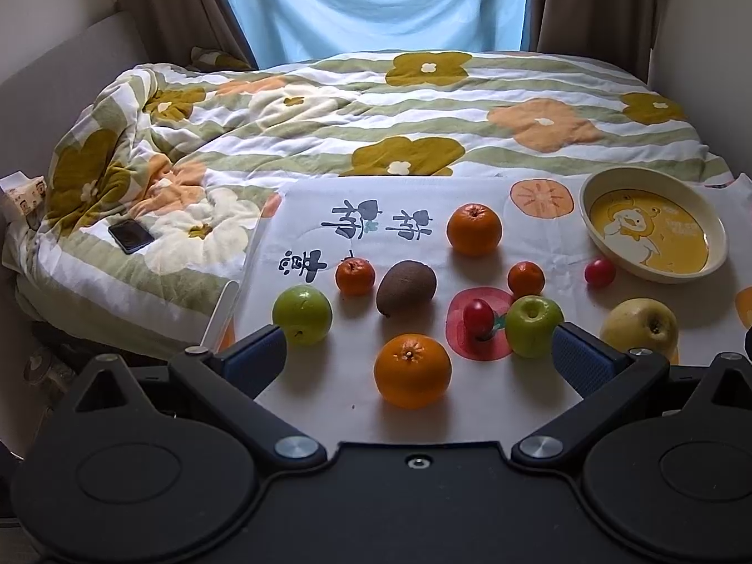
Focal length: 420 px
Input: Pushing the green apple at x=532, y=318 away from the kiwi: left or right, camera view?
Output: right
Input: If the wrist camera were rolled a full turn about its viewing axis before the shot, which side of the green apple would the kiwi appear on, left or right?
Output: left
